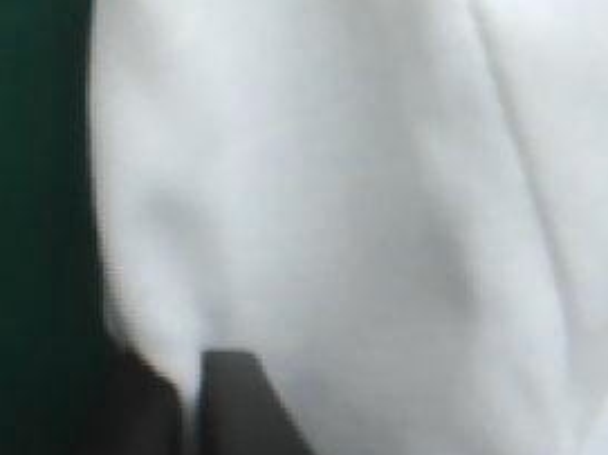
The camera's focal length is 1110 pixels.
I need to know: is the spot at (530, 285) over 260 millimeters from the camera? No
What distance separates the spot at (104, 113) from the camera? 108 millimeters
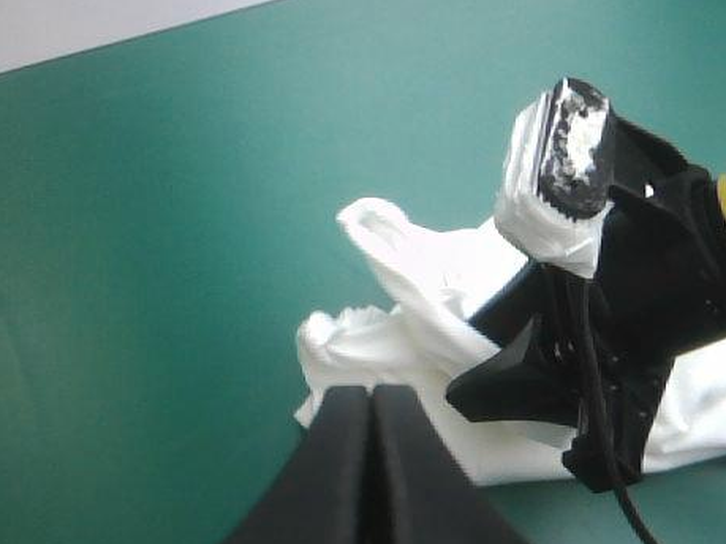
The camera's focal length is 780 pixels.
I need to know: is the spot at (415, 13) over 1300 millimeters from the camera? No
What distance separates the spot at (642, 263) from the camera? 311 millimeters
